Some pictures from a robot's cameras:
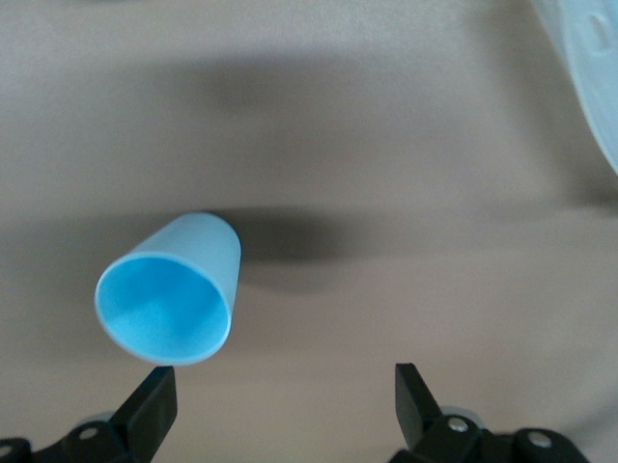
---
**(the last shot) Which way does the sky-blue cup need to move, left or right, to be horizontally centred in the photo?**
right

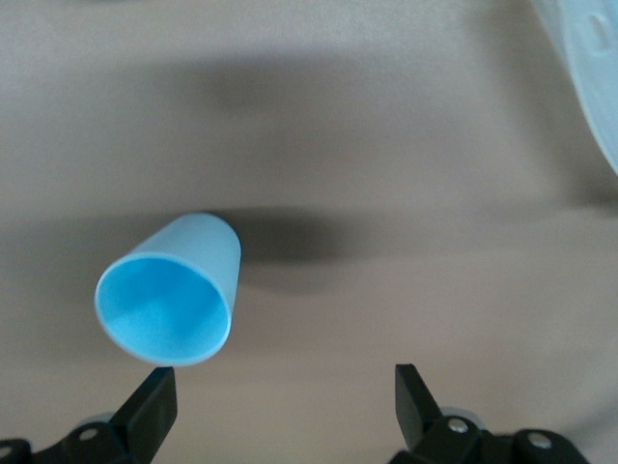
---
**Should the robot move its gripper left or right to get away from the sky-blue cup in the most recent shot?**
right

